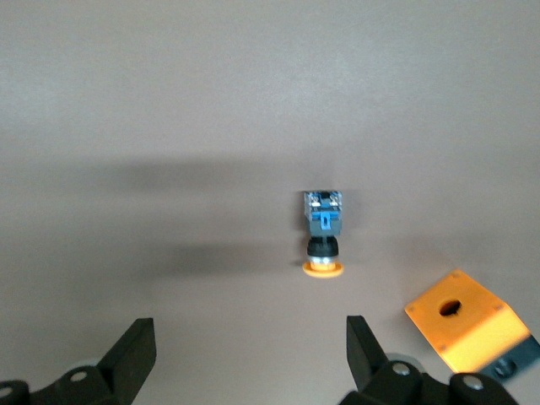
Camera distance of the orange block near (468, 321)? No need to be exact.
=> roughly 28 cm
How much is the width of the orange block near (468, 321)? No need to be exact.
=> roughly 7 cm
